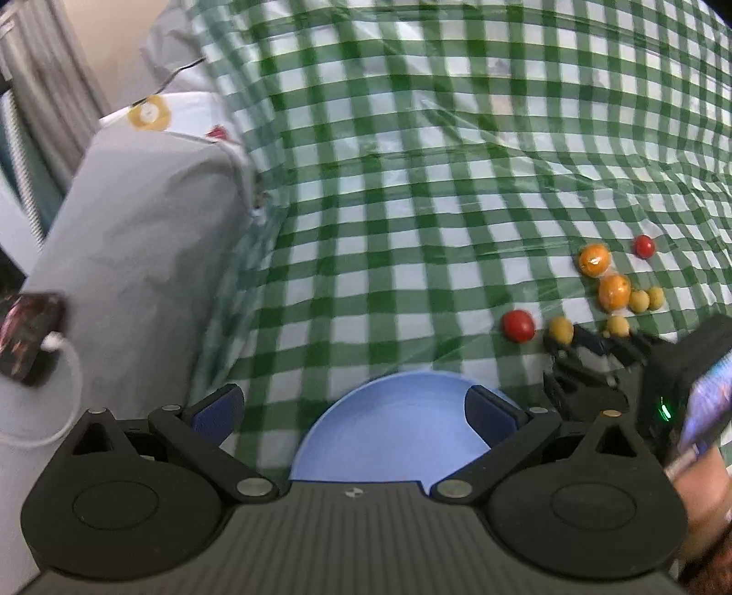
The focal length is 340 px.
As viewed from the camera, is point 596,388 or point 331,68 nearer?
point 596,388

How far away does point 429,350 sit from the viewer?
30.1 cm

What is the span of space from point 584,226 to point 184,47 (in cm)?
60.2

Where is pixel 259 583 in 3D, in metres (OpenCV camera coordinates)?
(-0.014, 0.040, 0.035)

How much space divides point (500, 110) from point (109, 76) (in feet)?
2.840

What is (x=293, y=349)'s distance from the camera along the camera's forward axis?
0.313 metres

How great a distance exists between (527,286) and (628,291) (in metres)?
0.119

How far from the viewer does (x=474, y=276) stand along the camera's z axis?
1.125 feet

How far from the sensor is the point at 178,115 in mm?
378

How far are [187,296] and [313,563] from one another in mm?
296

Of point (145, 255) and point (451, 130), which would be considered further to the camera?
point (451, 130)

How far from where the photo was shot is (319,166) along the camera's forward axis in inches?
17.97

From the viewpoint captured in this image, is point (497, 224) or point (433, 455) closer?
point (433, 455)

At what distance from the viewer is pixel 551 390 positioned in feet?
0.699

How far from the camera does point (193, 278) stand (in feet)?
0.984

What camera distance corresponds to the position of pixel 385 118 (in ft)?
1.377

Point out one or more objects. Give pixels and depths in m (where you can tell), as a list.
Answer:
- phone [25,339]
- grey covered block [133,275]: 0.239 m
- blue plate [389,426]: 0.262 m

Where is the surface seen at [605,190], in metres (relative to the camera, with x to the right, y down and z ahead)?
(0.355, -0.164, 0.372)
